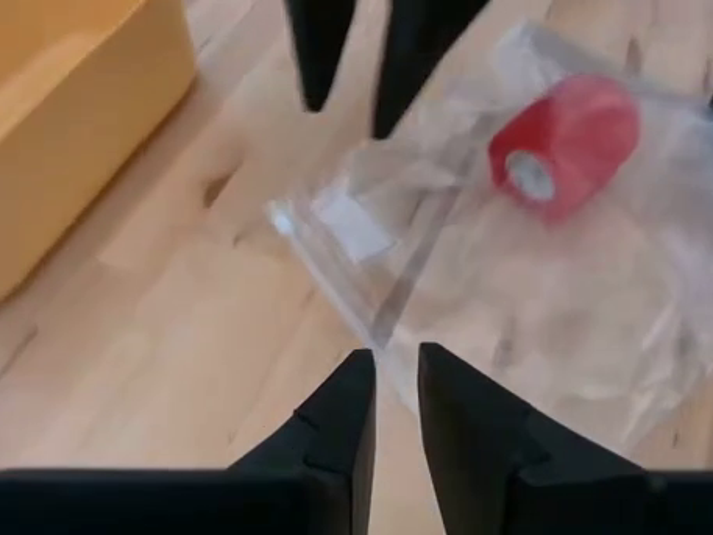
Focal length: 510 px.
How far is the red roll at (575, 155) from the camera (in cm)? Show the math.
True size ≈ 5.4 cm
Endpoints: (533, 102), (601, 187)
Size in pixels = sqrt((601 - 533)^2 + (187 - 102)^2) = 109 px
Depth = focal length * true size / size in pixels = 510 * 5.4 / 109 = 25.3 cm
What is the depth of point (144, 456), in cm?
23.7
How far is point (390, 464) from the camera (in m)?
0.222
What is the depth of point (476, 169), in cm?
30.2
